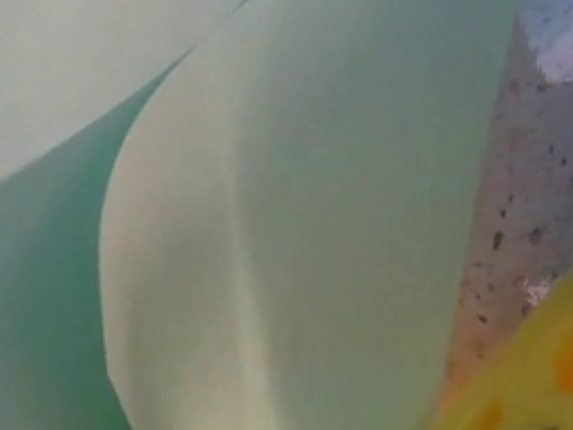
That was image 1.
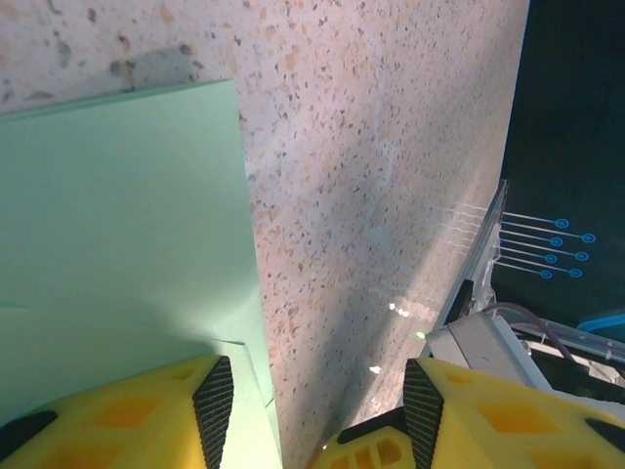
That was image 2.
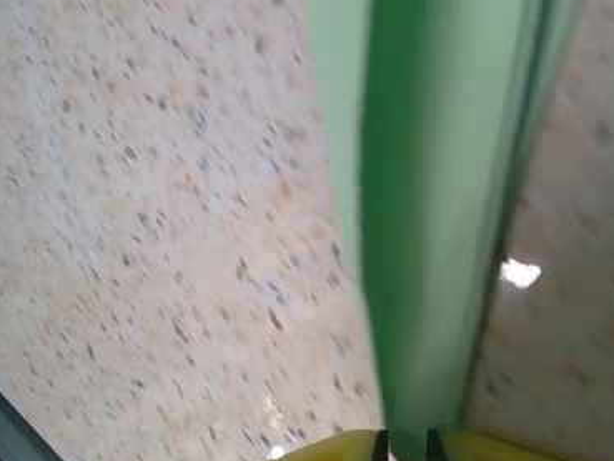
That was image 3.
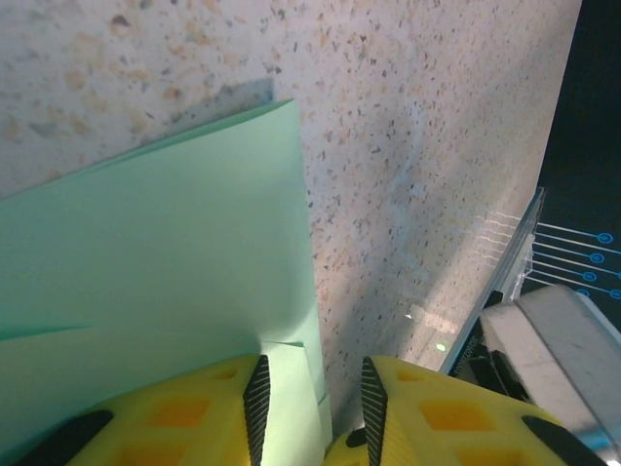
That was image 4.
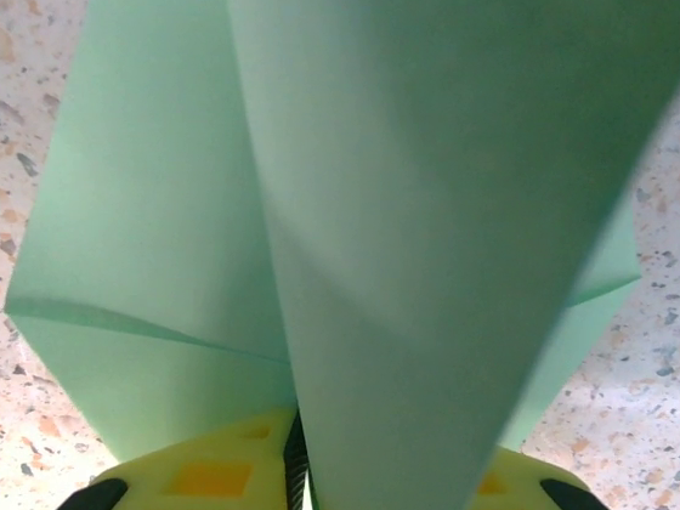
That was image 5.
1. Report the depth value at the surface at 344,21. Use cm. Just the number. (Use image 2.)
11.7
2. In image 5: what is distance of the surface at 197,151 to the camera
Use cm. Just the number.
7.4
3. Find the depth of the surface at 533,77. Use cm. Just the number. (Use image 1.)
11.4
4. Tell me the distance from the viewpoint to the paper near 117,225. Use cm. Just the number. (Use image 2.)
6.7
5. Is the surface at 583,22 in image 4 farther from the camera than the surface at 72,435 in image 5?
Yes
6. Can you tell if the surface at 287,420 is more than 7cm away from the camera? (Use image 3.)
Yes
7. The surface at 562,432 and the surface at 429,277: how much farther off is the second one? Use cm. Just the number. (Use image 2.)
23.9
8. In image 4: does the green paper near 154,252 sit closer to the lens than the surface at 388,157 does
Yes
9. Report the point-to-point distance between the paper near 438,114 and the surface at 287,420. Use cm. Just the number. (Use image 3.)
7.2
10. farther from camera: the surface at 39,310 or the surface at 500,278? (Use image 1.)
surface at 500,278
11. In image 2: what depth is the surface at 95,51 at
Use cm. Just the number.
6.0
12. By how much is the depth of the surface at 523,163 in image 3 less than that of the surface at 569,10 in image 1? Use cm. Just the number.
4.3
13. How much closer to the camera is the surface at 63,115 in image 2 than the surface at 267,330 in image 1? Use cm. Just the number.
4.0
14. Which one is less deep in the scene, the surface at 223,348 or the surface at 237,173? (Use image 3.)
surface at 237,173
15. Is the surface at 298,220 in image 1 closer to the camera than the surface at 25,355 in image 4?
No
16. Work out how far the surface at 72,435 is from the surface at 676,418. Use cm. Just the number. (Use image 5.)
12.2
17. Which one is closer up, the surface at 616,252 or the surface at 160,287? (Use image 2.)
surface at 160,287
